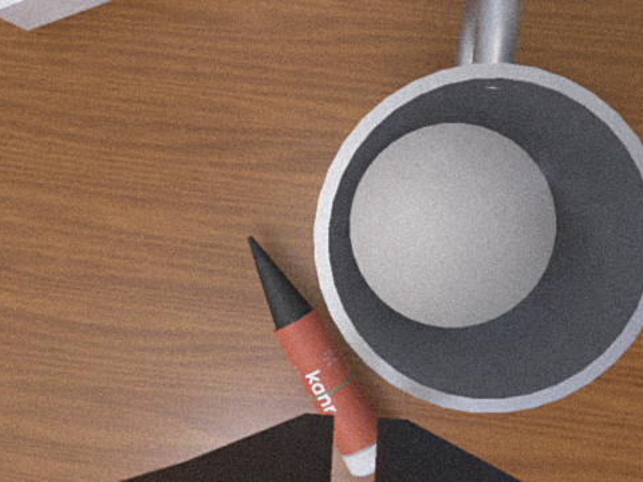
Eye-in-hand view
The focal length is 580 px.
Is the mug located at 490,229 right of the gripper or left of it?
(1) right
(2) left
(1)
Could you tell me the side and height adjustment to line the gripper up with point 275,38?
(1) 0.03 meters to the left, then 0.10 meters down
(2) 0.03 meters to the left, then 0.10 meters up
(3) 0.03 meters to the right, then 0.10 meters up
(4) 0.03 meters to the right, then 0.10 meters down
(2)
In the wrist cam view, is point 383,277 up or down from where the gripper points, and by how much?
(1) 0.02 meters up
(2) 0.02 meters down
(1)
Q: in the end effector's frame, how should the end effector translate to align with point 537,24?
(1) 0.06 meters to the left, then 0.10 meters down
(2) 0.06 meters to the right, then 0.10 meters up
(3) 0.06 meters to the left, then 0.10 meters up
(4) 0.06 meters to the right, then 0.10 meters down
(2)
